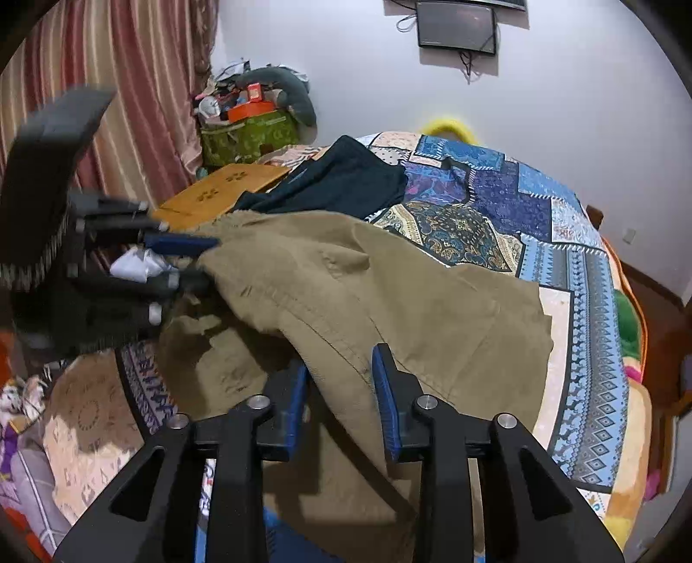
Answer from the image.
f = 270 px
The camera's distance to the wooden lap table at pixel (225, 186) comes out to 759 mm.
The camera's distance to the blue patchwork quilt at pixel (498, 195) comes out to 501 mm.
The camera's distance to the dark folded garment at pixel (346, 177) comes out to 504 mm.
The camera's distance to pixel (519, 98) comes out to 835 mm.
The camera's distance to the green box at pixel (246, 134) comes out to 1302 mm.
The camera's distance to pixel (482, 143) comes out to 1124 mm.
